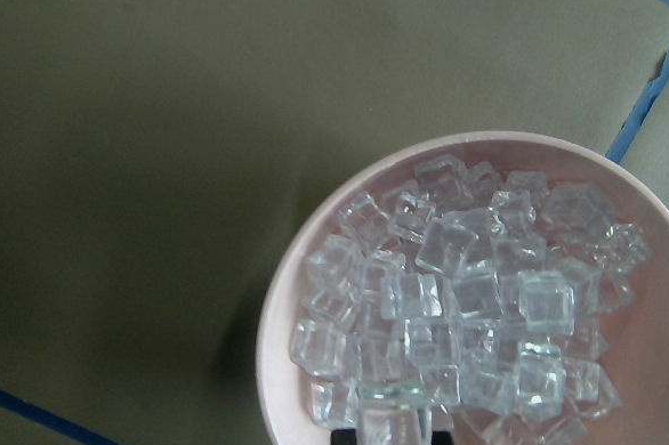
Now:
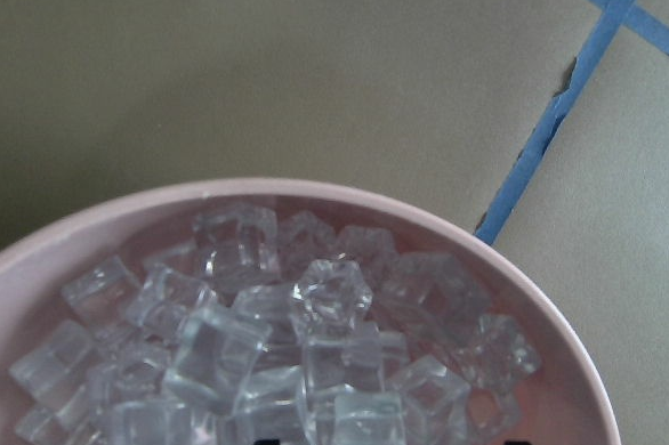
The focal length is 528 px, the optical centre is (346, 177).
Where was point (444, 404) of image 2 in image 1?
[584, 283]
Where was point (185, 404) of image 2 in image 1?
[424, 278]
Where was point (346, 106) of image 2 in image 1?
[497, 93]
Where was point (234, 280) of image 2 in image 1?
[444, 205]
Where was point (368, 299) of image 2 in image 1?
[533, 216]
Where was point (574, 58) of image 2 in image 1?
[664, 53]
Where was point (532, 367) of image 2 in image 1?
[645, 257]
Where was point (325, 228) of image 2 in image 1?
[496, 174]
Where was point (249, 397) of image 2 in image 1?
[461, 275]
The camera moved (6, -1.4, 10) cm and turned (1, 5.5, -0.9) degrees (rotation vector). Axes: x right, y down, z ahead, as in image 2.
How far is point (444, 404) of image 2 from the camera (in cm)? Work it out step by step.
Match in image 1: (584, 283)
Lens distortion: small
Corrected for the turn = (584, 283) rotated by (-1, -5.5, 0.9) degrees = (524, 292)
Disparity in y = 292 − 404 = -112 px
Pixels from centre = 292 − 177 = 115 px
Depth = (focal length × move down − pixels from centre × move ahead) / disparity = (528 × (-1.4) − 115 × 10) / (-112) = (-739.2 − 1150) / (-112) = -1889.2 / (-112) = 16.9 cm
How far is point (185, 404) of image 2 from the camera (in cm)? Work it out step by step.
Match in image 1: (424, 278)
Lens distortion: small
Corrected for the turn = (424, 278) rotated by (-1, -5.5, 0.9) degrees = (371, 287)
Disparity in x = 371 − 185 = 186 px
Pixels from centre = 371 − 346 = 25 px
Depth = (focal length × move right − pixels from centre × move ahead) / disparity = (528 × 6 − 25 × 10) / 186 = (3168 − 250) / 186 = 2918 / 186 = 15.7 cm
